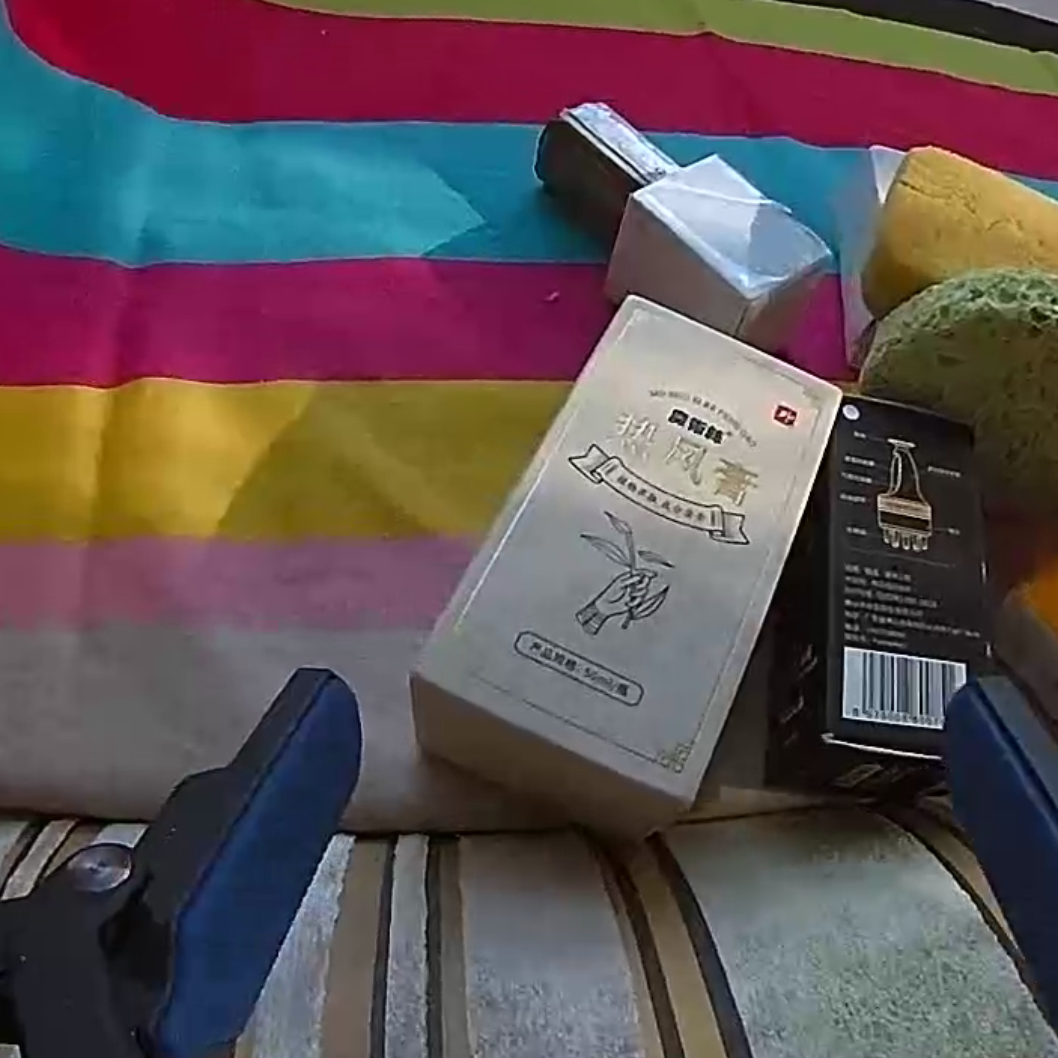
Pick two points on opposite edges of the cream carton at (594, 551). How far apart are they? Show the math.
Actual size ≈ 5.0 cm
Edge pixels: (501, 510), (761, 626)
Apparent size = √((761 - 501)² + (626 - 510)²) = 285 px
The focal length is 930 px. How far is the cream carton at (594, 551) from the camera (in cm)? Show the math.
Distance = focal length · actual size / apparent size = 930 · 5.0 / 285 = 16.3 cm
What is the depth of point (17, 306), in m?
0.206
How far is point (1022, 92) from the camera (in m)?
0.387
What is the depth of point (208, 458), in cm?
20.6
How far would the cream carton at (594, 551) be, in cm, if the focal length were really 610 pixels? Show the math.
Distance = focal length · actual size / apparent size = 610 · 5.0 / 285 = 10.7 cm
